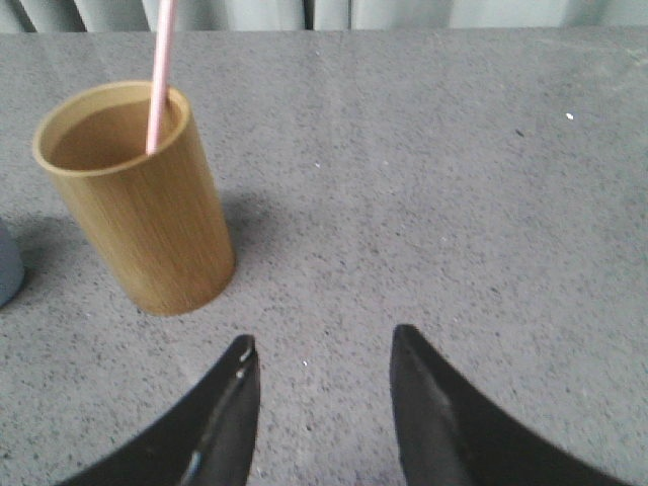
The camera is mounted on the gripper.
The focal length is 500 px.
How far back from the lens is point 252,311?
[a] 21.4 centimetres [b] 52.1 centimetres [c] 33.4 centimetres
[c] 33.4 centimetres
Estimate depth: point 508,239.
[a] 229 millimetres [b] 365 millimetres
[b] 365 millimetres
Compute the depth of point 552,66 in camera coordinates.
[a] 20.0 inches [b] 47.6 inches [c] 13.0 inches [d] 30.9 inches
[a] 20.0 inches
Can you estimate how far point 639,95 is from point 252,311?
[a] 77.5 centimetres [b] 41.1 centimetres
[b] 41.1 centimetres
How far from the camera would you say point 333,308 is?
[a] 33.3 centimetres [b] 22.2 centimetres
[a] 33.3 centimetres
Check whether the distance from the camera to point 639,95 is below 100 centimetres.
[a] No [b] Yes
[b] Yes
